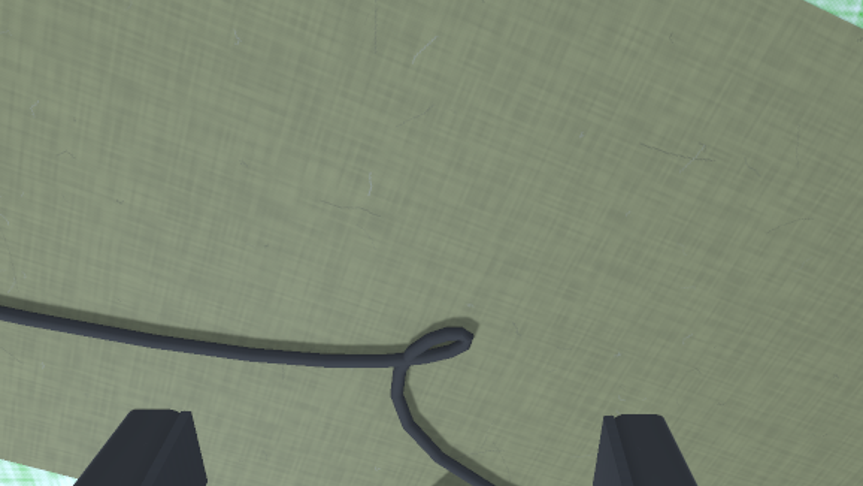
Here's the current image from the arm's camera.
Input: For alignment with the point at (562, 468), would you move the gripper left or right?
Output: right
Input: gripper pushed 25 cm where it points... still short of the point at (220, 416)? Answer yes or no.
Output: no
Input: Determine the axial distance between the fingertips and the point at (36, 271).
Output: about 11.4 cm
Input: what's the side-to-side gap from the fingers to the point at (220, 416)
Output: 8.8 cm to the left
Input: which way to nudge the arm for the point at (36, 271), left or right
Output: left
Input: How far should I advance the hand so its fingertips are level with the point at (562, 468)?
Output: about 11.1 cm
